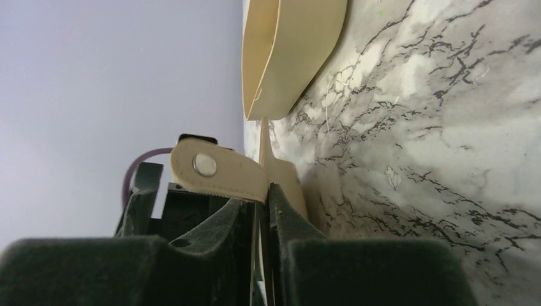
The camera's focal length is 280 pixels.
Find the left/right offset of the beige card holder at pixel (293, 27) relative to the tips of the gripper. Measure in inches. right: 0.7 in
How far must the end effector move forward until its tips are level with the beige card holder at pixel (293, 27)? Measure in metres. 0.071 m
